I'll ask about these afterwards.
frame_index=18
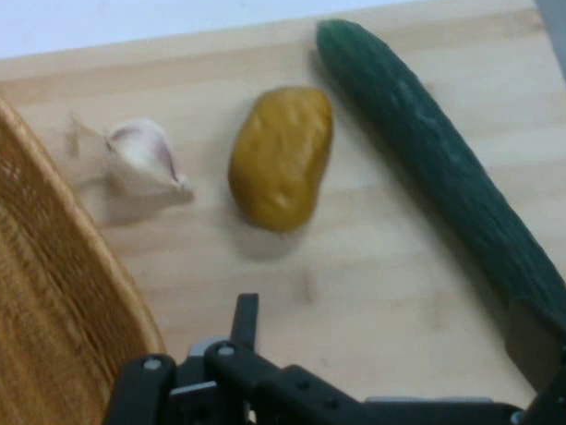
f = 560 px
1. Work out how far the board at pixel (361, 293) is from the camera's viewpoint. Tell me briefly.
Roughly 0.341 m.
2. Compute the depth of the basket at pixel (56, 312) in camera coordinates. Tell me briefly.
Around 0.336 m.
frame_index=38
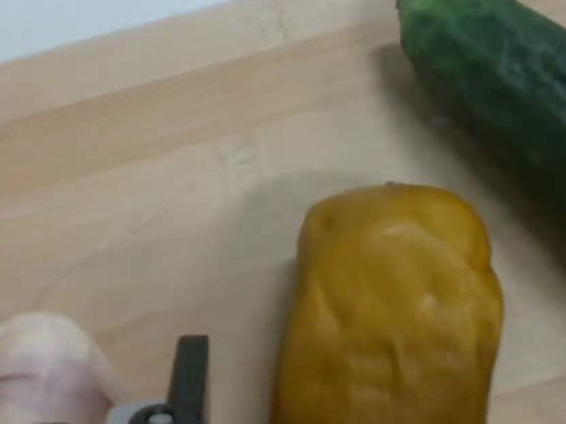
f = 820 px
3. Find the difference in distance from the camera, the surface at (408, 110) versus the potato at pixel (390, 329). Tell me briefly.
Approximately 0.068 m.
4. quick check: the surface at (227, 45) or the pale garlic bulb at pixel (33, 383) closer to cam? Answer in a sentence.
I'd say the pale garlic bulb at pixel (33, 383).
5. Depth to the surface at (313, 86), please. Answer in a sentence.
It's about 0.266 m away.
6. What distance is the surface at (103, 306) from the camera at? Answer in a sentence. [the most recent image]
The depth is 0.247 m.
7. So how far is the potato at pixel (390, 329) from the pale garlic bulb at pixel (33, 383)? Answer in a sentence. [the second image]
I'd say 0.088 m.
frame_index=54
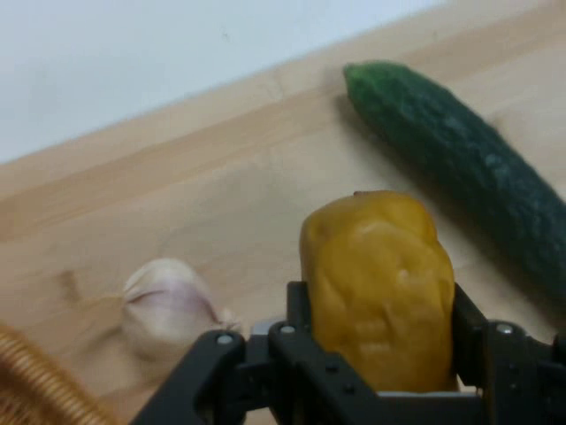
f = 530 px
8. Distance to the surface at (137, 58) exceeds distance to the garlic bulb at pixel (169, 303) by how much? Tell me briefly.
Close to 0.064 m.
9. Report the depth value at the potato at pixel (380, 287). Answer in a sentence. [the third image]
I'd estimate 0.148 m.
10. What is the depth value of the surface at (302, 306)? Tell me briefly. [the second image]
Close to 0.203 m.
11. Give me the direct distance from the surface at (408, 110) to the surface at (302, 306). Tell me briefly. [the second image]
Somewhere around 0.089 m.
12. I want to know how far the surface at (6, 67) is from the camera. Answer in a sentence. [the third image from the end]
It's 0.414 m away.
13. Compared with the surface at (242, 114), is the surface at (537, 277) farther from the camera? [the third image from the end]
No.
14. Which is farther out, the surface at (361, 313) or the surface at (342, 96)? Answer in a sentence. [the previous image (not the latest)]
That would be the surface at (342, 96).
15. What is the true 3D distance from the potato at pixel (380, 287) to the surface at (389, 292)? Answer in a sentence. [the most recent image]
I'd say 0.003 m.
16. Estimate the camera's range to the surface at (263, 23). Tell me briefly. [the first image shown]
Roughly 0.417 m from the viewpoint.
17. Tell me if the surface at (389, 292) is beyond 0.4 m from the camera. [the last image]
No.
